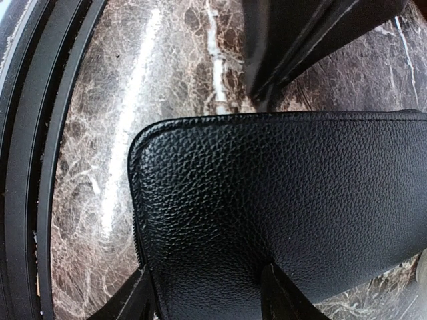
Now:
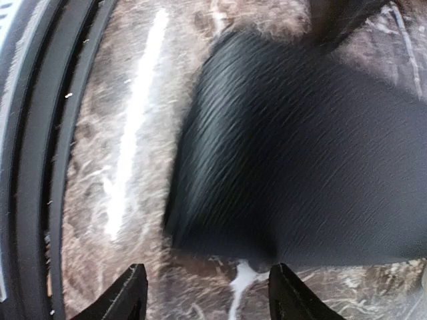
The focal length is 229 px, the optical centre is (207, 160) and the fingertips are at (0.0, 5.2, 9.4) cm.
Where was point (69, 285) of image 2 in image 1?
[57, 285]
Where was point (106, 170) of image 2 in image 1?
[94, 170]
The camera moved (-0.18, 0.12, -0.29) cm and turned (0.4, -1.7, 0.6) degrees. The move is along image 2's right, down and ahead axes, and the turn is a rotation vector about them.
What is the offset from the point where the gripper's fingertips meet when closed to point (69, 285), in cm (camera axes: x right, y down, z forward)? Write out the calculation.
Same point in image 1: (57, 285)
Lens distortion: too large to triangulate
Depth ≈ 11.5 cm
Right of the camera ≈ -9.0 cm
Down from the camera ≈ 8.1 cm
From the fingertips = (right, down, depth) − fingertips = (-9.0, 8.1, 11.5) − (0.0, 5.2, 9.4) = (-9.0, 2.9, 2.1) cm
Between the fingers? no
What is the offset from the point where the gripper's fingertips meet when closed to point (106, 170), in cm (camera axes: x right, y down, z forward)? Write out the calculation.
Same point in image 1: (94, 170)
Lens distortion: too large to triangulate
Depth ≈ 11.6 cm
Right of the camera ≈ -5.5 cm
Down from the camera ≈ 0.5 cm
From the fingertips = (right, down, depth) − fingertips = (-5.5, 0.5, 11.6) − (0.0, 5.2, 9.4) = (-5.5, -4.7, 2.2) cm
Between the fingers? no
